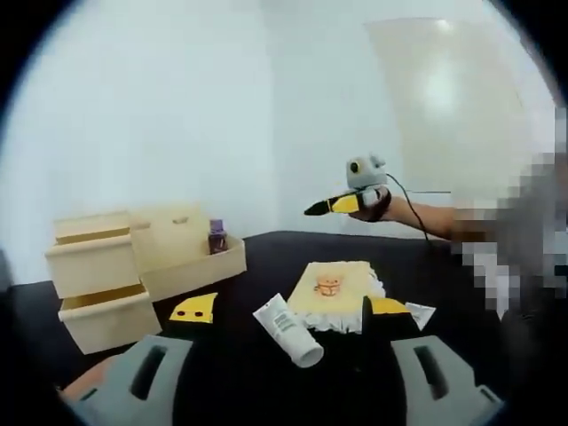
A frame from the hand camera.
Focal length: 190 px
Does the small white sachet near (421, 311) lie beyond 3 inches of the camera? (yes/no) yes
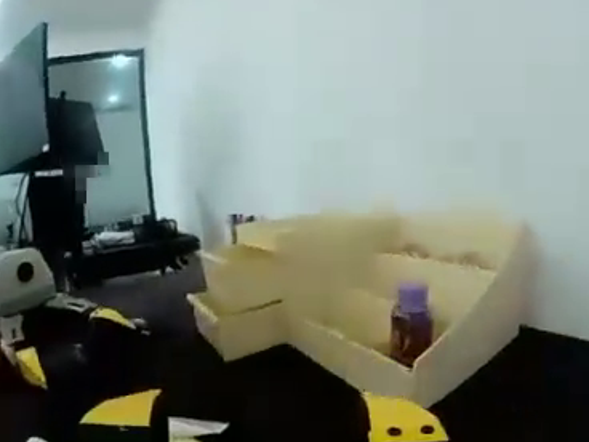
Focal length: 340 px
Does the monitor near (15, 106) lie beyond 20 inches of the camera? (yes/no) yes
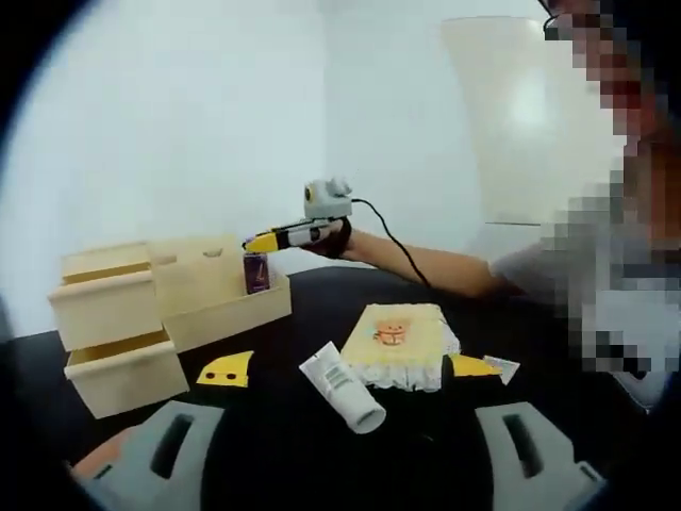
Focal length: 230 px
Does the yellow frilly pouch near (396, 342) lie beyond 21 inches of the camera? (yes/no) no
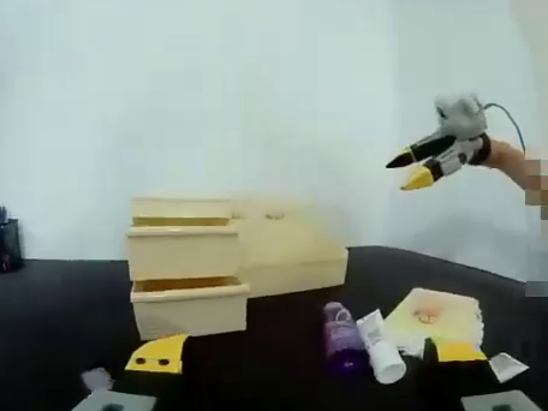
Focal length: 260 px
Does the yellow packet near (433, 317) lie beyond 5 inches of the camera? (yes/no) yes
